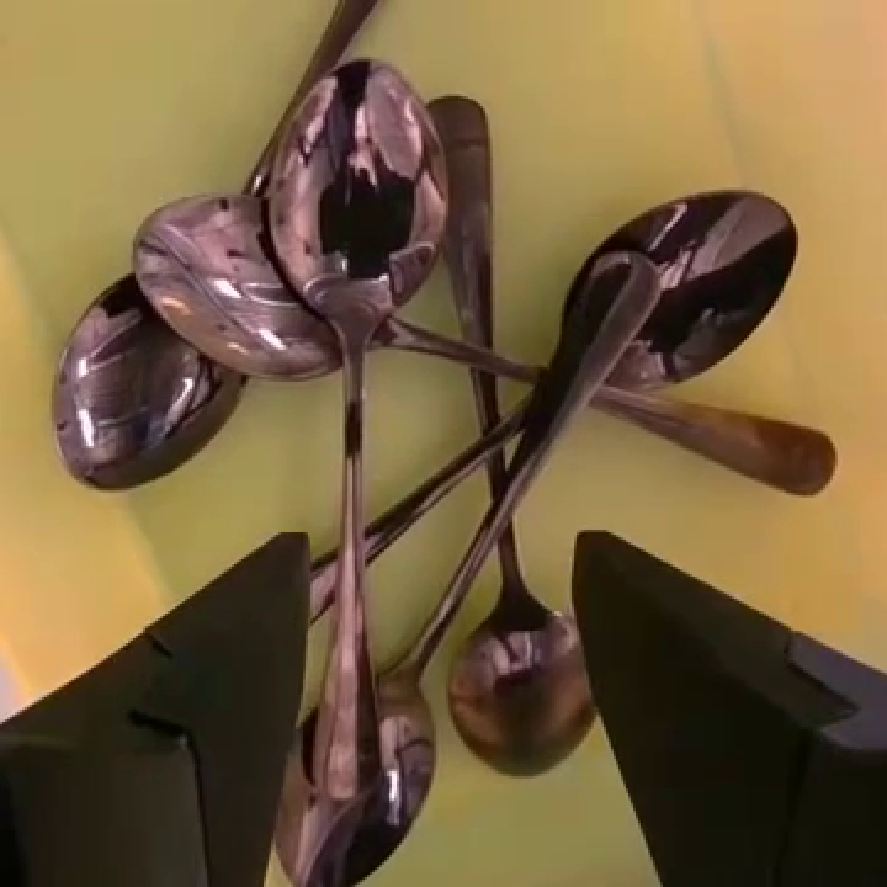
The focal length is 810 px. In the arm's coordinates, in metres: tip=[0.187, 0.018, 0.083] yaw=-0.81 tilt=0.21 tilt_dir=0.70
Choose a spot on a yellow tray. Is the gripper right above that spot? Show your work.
Yellow tray: pixel (883, 370)
Going straight down, the gripper lands at: (425, 469)
Error right in the picture ≈ 0.115 m
Error up in the picture ≈ 0.023 m
Picture right, in the arm's axes = (cos(yaw), sin(yaw)) = (cos(-0.81), sin(-0.81)) = (0.689, -0.724)
Picture up, in the arm's axes = (-sin(yaw), cos(yaw)) = (0.724, 0.689)
Move = error right × picture right + error up × picture up = 0.115 × (0.689, -0.724) + 0.023 × (0.724, 0.689) = (0.096, -0.067) m
Target = tip + move = (0.187, 0.018) + (0.096, -0.067) = (0.283, -0.049) m
Length of the move = √(0.096² + (-0.067)²) = 0.117 m
Lined up (within 0.02 m)? 0.117 ≥ 0.02, so no
